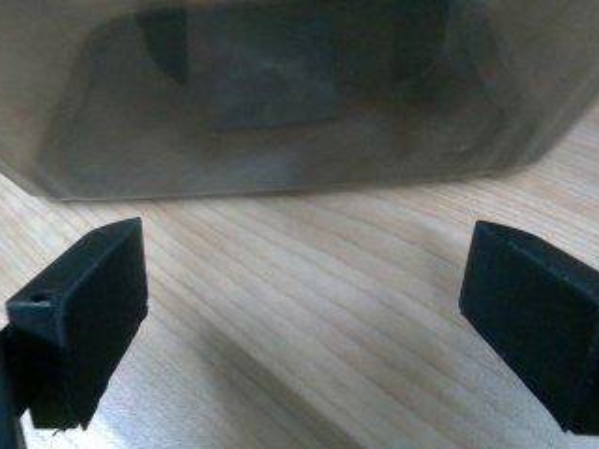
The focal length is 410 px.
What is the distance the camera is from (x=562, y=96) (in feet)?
0.34

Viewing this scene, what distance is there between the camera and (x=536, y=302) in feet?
0.25

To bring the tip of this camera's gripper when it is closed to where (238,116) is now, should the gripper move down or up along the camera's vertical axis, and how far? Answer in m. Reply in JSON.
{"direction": "up", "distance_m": 0.031}

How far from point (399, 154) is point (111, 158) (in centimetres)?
8.3

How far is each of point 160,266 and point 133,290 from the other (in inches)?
1.97

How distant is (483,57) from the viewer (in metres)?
0.08

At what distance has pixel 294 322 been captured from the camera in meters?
0.12

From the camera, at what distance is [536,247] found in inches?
3.17

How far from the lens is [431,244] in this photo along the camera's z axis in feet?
0.43

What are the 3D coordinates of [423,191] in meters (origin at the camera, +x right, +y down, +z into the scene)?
(0.041, -0.011, 0.141)

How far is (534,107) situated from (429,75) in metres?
0.04

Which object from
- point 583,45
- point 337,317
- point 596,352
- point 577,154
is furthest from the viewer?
point 577,154

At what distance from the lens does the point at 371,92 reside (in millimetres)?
86

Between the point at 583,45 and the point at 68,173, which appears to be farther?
the point at 68,173

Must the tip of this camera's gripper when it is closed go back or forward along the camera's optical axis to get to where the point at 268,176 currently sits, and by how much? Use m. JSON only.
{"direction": "forward", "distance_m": 0.019}

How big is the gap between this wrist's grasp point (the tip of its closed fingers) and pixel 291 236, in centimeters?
2.2

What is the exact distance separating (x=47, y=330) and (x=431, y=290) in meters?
0.10

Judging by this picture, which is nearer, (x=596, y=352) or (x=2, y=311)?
(x=596, y=352)

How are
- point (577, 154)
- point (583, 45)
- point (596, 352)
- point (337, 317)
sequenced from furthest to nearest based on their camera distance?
point (577, 154), point (337, 317), point (583, 45), point (596, 352)

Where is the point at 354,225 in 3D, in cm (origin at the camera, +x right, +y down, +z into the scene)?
(1.8, 0.0, 13.5)

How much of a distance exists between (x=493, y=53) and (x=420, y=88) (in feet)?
0.05

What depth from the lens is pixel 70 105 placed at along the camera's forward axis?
0.08 meters

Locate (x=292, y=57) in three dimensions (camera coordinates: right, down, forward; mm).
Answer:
(-1, -31, 76)

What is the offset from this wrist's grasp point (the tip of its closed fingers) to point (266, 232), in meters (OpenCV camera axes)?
(-0.010, -0.004, 0.023)

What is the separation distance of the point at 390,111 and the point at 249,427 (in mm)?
85

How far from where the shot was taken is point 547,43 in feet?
0.29

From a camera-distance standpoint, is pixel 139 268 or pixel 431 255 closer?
pixel 139 268
